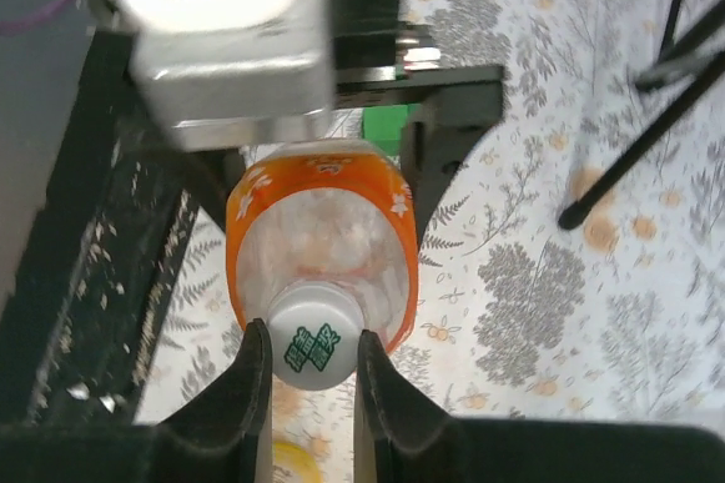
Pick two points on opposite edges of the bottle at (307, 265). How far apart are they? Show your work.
Real size ≈ 7.4 cm
Opposite edges: (228, 274), (415, 255)
Size in the image = √((415 − 228)² + (274 − 255)²) = 188 px
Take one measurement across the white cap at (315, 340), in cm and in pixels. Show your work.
Real size ≈ 3.2 cm
Opposite edges: (315, 281), (315, 390)
Size in the image = 390 − 281 = 109 px
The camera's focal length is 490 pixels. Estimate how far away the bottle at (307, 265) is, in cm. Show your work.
Depth = focal length × real size ÷ size in the image = 490 × 7.4 ÷ 188 = 19.3 cm
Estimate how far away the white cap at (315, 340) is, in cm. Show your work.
Depth = focal length × real size ÷ size in the image = 490 × 3.2 ÷ 109 = 14.4 cm
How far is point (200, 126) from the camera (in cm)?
11.0
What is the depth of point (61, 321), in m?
0.421
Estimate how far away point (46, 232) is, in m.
0.437
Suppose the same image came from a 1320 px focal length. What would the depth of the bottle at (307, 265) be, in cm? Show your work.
Depth = focal length × real size ÷ size in the image = 1320 × 7.4 ÷ 188 = 52.0 cm
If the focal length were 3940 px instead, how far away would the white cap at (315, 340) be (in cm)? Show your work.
Depth = focal length × real size ÷ size in the image = 3940 × 3.2 ÷ 109 = 115.7 cm
